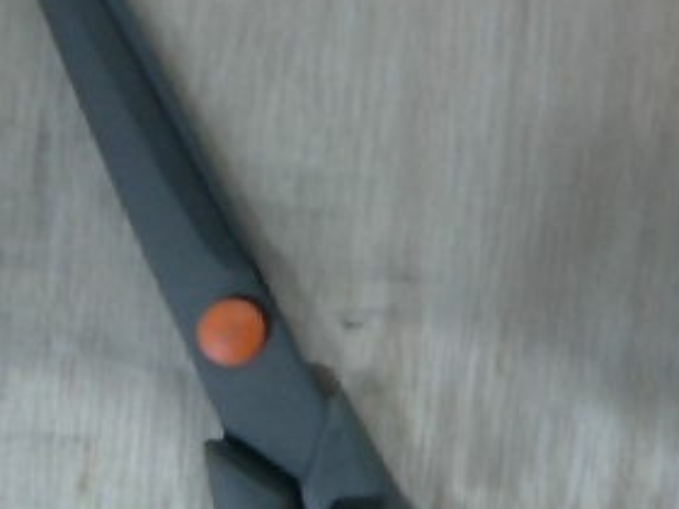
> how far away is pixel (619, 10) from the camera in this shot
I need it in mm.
168
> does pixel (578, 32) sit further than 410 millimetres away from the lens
Nope
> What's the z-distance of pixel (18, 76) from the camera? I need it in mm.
180
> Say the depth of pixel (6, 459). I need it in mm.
189
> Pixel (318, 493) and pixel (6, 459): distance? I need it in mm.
50
